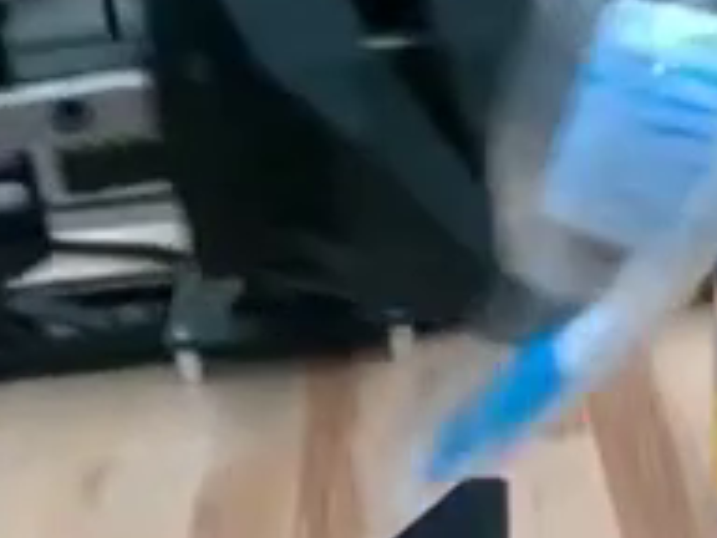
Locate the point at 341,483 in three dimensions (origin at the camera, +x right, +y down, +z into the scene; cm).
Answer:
(-0.6, 9.2, 52.4)

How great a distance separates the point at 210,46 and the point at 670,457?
0.361 metres

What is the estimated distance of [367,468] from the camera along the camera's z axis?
1.736 feet

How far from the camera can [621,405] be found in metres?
0.543

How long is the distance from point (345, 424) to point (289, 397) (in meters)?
0.039

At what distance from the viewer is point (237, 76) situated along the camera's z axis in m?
0.199

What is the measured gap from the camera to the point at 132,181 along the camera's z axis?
0.224m

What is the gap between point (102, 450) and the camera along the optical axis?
0.574 m

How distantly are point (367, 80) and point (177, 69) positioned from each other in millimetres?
35

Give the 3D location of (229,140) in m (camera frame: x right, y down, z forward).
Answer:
(-0.020, -0.021, 0.204)

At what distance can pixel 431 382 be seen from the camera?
584 millimetres

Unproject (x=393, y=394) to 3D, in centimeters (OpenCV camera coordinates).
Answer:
(1.9, 6.0, 58.2)

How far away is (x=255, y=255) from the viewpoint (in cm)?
21.3

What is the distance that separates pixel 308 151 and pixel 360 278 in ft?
0.069

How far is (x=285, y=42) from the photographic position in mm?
190

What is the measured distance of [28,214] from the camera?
22.1cm
